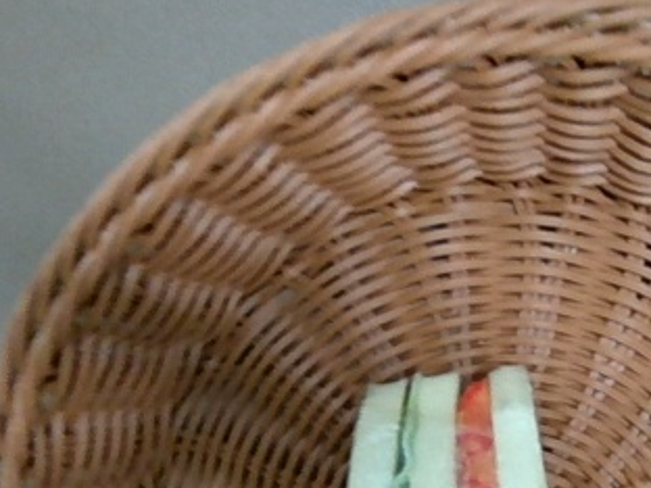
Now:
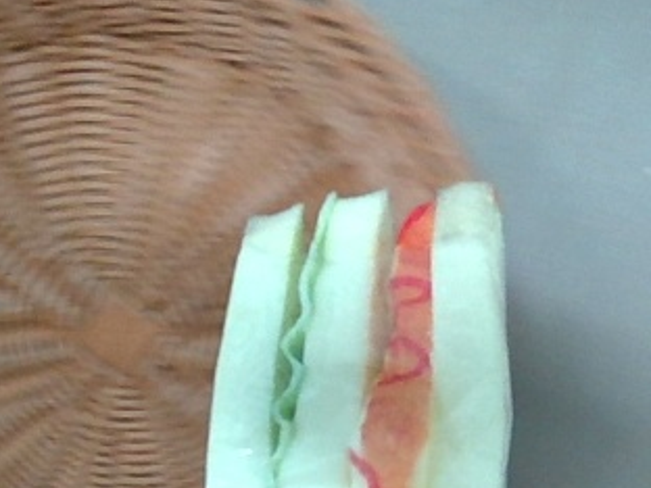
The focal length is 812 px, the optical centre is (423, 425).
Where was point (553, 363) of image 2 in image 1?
out of view
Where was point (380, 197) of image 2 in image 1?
moved
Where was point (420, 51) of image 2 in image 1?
out of view
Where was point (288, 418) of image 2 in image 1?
moved
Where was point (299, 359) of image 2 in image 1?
moved
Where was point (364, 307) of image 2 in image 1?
moved
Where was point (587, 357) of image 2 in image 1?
out of view
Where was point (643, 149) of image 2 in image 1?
out of view
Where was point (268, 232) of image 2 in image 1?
moved
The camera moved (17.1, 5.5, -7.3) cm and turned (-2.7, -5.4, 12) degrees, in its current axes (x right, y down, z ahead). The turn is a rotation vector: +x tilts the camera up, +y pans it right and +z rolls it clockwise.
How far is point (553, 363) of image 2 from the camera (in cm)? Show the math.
Same point in image 1: out of view, so can't triangulate
Depth ≈ 31.9 cm
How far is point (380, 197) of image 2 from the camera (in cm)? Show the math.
Same point in image 1: it moved, so can't triangulate
Depth ≈ 16.0 cm
